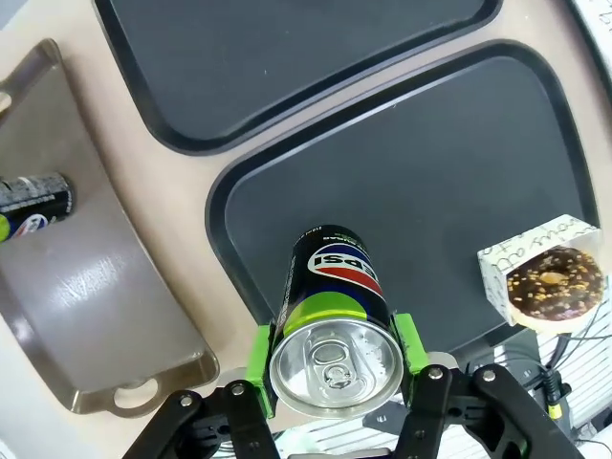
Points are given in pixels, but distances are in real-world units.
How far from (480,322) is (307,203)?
0.20 meters

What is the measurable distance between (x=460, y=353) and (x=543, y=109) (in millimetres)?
246

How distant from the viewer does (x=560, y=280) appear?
21.5cm

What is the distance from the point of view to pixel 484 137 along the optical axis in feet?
0.84

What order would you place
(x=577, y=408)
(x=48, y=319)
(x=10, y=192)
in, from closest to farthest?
(x=10, y=192) → (x=48, y=319) → (x=577, y=408)

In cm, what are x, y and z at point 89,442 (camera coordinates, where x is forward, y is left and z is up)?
(41.3, 35.3, -33.9)

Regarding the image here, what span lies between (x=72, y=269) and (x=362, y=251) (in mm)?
312

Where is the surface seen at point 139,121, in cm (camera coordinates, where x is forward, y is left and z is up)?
(27.3, 14.8, 10.0)

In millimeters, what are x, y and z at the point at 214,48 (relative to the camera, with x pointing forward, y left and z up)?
(252, 75, 154)

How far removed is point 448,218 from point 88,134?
1.103ft

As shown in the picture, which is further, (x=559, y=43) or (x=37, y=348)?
(x=37, y=348)

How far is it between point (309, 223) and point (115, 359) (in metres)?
0.28

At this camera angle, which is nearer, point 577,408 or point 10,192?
point 10,192

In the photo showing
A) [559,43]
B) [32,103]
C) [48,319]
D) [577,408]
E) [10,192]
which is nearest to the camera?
[10,192]

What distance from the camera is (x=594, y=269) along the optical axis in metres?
0.21

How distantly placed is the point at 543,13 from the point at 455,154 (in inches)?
6.98

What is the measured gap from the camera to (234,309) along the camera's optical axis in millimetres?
313

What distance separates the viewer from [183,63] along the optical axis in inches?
10.07

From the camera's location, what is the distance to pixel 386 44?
0.796 ft

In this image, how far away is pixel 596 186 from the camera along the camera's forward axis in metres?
0.26

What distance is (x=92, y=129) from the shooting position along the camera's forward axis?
0.904 ft

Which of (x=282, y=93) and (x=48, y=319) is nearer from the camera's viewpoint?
(x=282, y=93)

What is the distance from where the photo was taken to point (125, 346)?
13.19 inches
